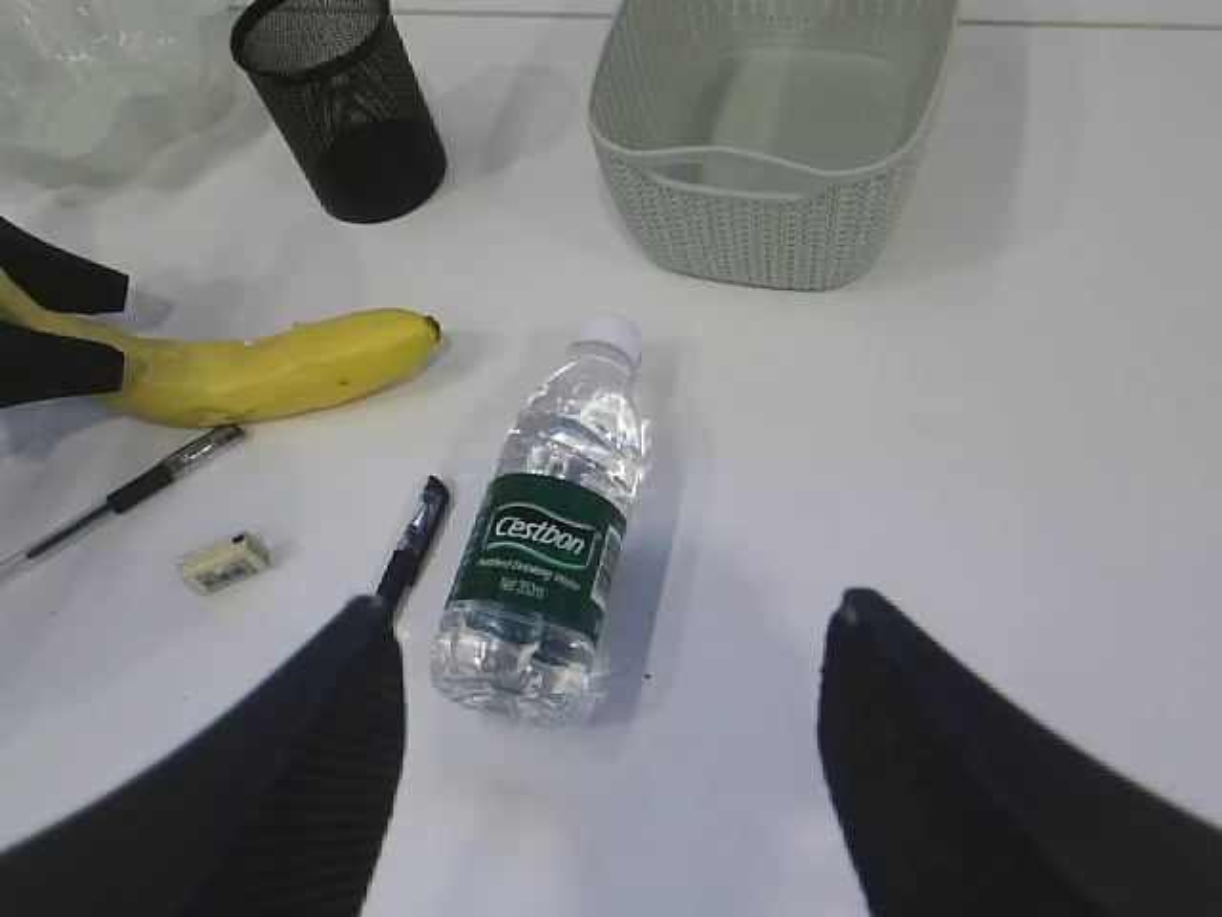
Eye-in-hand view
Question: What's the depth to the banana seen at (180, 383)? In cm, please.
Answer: The banana seen at (180, 383) sits 44.6 cm from the camera.

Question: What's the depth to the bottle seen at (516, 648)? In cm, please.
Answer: The bottle seen at (516, 648) sits 33.5 cm from the camera.

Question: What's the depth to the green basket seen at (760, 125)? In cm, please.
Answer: The green basket seen at (760, 125) sits 52.7 cm from the camera.

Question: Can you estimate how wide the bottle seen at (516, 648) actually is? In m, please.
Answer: A gripper closing on the bottle seen at (516, 648) needs an opening of about 0.057 m.

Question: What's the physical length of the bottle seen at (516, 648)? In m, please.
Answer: The maximum extent of the bottle seen at (516, 648) is roughly 0.173 m.

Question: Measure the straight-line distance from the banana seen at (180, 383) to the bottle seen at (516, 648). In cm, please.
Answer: The distance from the banana seen at (180, 383) to the bottle seen at (516, 648) is 22.6 cm.

